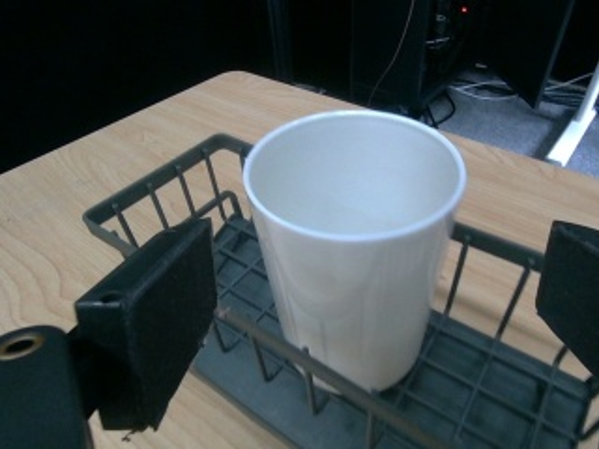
| pixel (455, 165) camera depth | 5.2 inches |
| extra camera distance pixel (569, 139) compared to pixel (491, 307) | 44.1 inches |
| pixel (345, 339) to pixel (369, 159) straight line | 2.9 inches |
| camera-nearest of pixel (369, 159) and pixel (345, 339) | pixel (345, 339) |
| pixel (412, 195) depth (from camera) | 6.5 inches |
| distance from camera to pixel (394, 131) | 6.2 inches |
